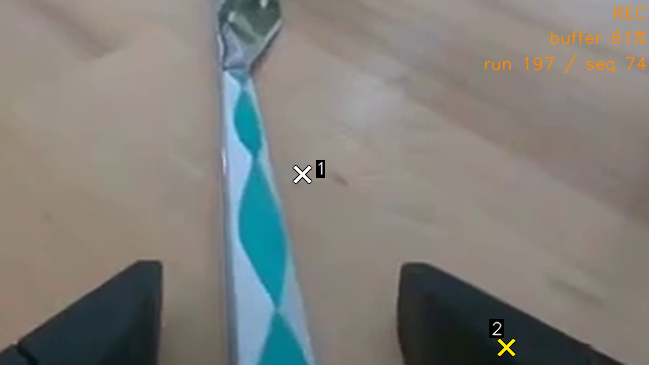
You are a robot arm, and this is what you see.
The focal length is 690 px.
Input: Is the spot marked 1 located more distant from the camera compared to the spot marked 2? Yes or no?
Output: Yes
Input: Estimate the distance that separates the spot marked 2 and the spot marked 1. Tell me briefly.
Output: From the spot marked 2 to the spot marked 1 it is 0.059 metres.
